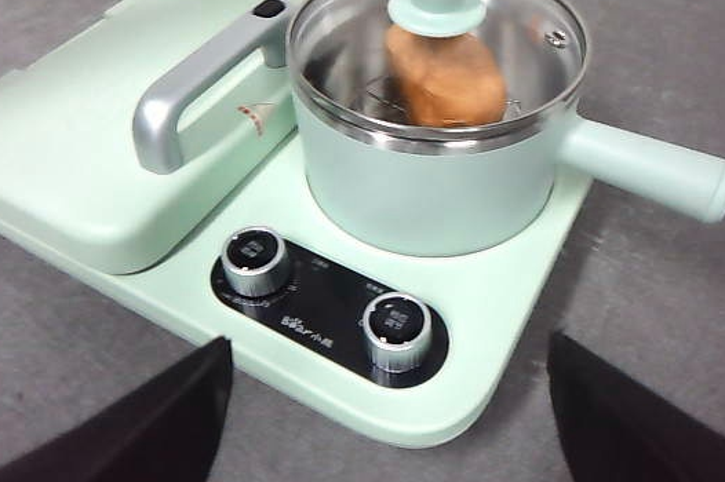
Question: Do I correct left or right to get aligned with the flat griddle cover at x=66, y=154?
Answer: left

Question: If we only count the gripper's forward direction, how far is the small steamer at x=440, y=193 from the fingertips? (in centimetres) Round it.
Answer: roughly 18 centimetres

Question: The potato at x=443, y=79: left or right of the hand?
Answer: right

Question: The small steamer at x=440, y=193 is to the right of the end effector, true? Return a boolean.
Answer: true

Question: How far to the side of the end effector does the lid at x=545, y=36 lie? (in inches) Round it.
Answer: 3 inches right

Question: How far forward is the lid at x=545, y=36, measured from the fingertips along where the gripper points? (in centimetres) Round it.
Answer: roughly 24 centimetres

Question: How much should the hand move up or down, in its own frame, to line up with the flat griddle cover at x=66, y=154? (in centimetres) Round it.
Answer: 3 centimetres down

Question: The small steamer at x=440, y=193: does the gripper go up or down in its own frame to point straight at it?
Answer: down

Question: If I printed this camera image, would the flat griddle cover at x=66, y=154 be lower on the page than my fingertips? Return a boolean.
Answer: false

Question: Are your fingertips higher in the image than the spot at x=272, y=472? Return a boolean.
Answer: true

